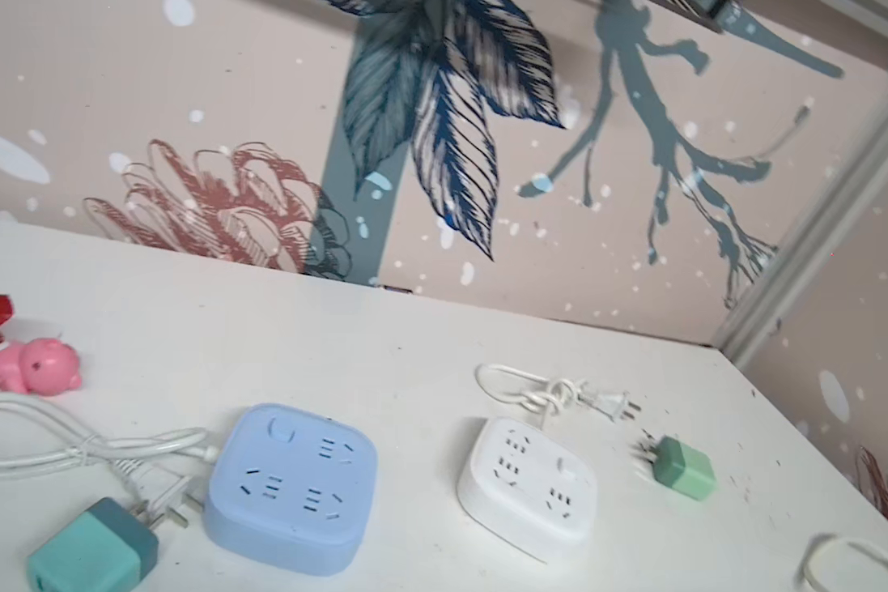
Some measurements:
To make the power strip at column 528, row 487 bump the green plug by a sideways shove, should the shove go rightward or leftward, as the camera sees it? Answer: rightward
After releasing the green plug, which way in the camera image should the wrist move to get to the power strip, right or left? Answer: left
